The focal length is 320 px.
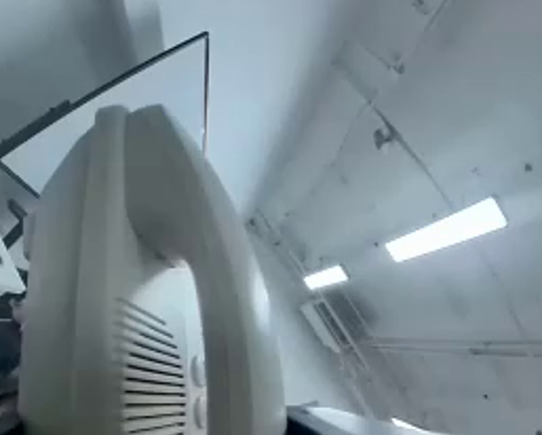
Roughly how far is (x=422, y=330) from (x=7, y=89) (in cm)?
422.4

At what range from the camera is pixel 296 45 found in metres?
1.867

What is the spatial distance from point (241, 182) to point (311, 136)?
79.7 cm

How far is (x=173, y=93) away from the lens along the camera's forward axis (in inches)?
47.78

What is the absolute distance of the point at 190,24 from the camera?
117.1 cm

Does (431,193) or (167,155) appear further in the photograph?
(431,193)

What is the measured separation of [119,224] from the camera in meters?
0.089

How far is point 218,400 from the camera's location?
0.247 feet

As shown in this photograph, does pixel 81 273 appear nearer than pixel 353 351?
Yes

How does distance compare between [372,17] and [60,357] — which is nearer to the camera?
[60,357]

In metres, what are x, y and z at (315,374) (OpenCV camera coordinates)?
(0.743, 2.251, 4.467)

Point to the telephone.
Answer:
(146, 427)

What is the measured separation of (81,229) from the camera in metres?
0.084

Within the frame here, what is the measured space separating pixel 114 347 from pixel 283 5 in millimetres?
1775

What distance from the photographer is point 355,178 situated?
318.8 cm

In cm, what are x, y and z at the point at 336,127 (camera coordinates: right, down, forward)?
(56.1, -74.7, 278.3)

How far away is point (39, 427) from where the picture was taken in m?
0.063

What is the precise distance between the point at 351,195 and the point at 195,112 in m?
2.257
